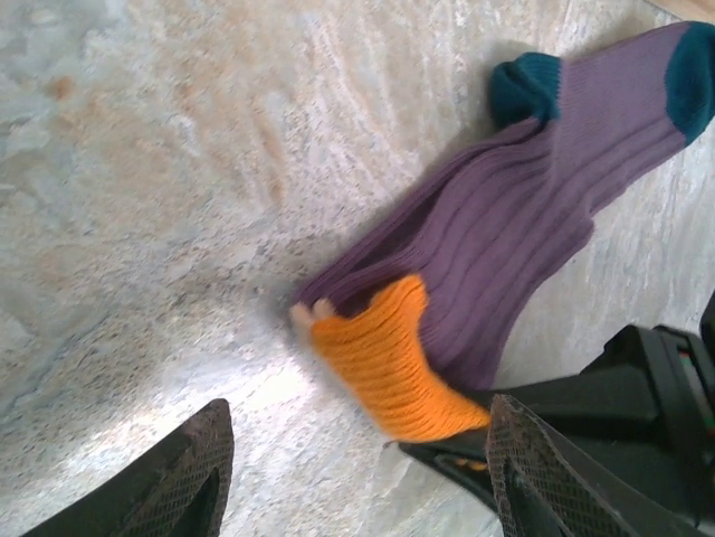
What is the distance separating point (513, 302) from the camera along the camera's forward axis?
7.59 inches

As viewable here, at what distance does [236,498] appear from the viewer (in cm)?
13.2

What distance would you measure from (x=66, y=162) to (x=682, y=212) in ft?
1.263

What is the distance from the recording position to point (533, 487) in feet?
0.237

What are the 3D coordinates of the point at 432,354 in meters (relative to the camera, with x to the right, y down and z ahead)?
(0.028, 0.031, 0.163)

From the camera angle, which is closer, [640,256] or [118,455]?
[118,455]

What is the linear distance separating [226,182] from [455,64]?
0.101 meters

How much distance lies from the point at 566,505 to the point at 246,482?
101mm

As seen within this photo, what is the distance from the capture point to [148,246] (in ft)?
0.355

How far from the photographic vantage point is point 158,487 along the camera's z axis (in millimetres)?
61

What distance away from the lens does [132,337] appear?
0.357ft

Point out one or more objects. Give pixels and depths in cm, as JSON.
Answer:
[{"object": "cuff", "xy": [393, 363], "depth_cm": 12.4}]

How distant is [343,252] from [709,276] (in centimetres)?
40.1

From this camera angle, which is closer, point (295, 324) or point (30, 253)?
point (30, 253)

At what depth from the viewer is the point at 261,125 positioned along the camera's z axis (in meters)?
0.122

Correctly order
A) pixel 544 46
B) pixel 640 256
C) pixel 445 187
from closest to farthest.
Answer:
pixel 445 187
pixel 544 46
pixel 640 256

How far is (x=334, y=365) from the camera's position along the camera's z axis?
0.421 feet

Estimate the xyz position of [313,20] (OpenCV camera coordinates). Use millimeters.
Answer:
(-13, -73, 127)
